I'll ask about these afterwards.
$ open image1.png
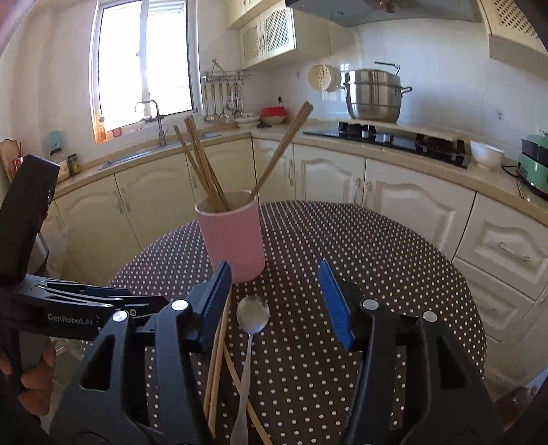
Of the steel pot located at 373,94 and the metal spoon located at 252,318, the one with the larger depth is the steel pot.
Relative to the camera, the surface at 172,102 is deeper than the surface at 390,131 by 27.3 inches.
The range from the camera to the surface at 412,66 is 29.5 inches.
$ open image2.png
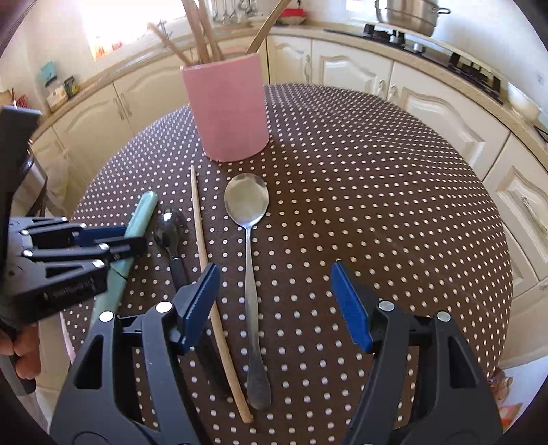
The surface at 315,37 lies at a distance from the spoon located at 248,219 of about 34.7 inches.
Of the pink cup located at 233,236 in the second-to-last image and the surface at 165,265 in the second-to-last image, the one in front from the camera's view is the pink cup located at 233,236 in the second-to-last image.
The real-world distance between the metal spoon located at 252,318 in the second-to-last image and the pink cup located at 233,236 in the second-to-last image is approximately 3.8 inches.
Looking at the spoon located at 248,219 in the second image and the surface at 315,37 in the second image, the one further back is the surface at 315,37 in the second image.
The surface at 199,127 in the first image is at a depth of 61.1 inches.
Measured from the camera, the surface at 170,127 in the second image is 11.2 inches away.
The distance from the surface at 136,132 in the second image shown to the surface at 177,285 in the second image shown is 44.1 inches.
